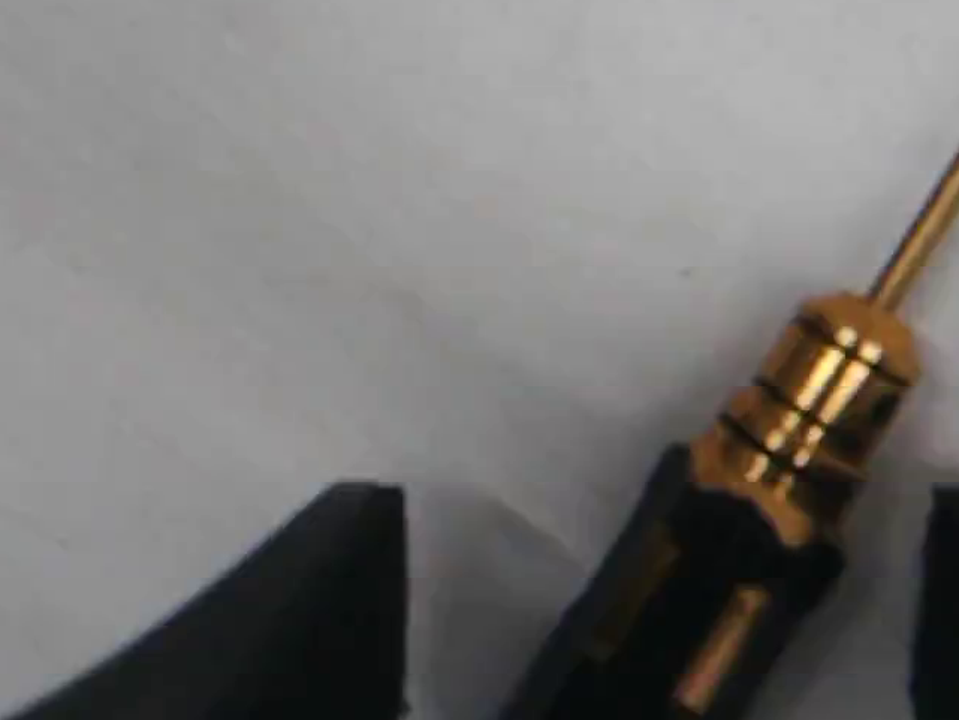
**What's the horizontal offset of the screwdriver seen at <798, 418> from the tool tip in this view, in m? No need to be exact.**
Close to 0.01 metres right.

